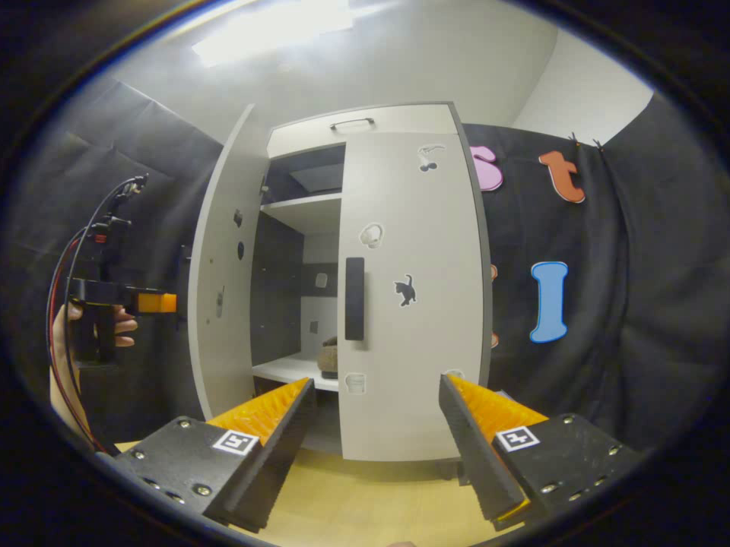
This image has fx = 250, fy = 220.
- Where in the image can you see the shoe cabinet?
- (359,122)
